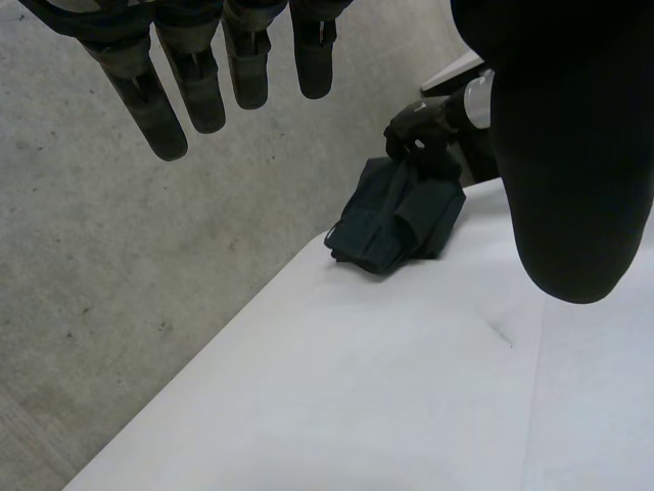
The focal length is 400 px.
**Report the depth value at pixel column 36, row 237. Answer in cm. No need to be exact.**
54 cm

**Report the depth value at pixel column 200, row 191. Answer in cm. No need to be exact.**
75 cm

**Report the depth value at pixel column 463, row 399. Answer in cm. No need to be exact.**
32 cm

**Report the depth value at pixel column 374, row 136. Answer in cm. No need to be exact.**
129 cm

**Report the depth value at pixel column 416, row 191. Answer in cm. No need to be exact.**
62 cm

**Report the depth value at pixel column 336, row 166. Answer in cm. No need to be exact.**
110 cm

